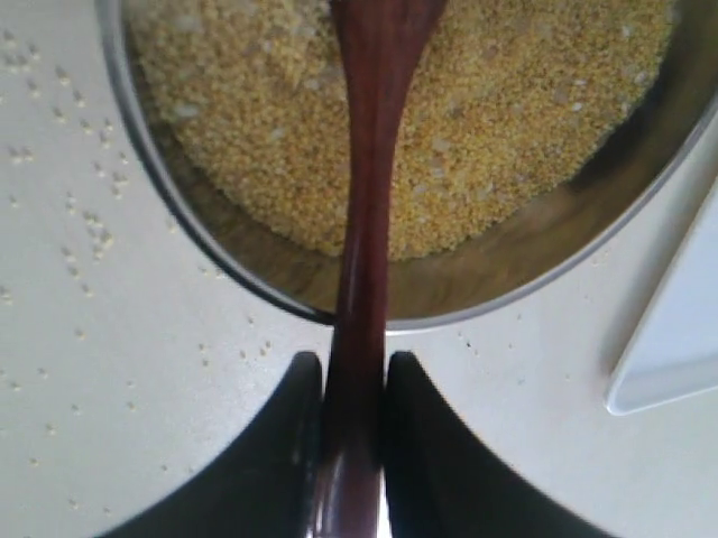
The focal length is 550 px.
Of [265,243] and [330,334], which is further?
[330,334]

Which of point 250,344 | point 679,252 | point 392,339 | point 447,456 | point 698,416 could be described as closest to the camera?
point 447,456

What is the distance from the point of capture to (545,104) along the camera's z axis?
0.457 ft

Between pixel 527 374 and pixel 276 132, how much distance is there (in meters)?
0.22

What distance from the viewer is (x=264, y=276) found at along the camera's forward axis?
106 millimetres

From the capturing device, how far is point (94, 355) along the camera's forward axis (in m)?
0.17

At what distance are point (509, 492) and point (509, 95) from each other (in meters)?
0.10

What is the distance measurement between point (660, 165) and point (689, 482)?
1.574 feet

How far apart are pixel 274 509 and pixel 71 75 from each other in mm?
112

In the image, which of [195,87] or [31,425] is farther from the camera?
[31,425]

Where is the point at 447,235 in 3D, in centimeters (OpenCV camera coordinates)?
(2.4, -0.2, 14.7)

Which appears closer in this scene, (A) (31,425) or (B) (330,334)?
(A) (31,425)

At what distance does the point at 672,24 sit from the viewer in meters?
0.13

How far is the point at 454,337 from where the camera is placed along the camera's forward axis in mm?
244

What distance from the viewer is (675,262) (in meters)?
0.28

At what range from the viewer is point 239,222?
0.11m

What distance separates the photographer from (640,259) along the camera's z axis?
27.6 cm

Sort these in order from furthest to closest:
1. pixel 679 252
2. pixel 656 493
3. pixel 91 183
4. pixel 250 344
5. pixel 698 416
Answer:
pixel 656 493 → pixel 698 416 → pixel 679 252 → pixel 250 344 → pixel 91 183

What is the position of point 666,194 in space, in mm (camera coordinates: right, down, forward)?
(143, -23, 256)

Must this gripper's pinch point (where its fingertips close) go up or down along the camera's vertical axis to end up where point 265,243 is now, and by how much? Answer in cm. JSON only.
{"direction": "up", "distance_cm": 3.2}

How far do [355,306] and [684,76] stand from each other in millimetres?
100

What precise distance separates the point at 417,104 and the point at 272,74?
0.127 ft

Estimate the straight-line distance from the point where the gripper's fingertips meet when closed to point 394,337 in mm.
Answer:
108

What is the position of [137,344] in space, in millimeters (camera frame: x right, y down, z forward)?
(-69, 31, 175)

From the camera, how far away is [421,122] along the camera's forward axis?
5.16 inches

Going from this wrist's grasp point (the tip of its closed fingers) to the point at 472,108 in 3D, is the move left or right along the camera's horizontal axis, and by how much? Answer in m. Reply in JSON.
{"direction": "right", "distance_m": 0.029}

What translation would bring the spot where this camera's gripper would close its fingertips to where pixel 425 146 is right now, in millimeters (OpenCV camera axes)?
(17, -56, 14)
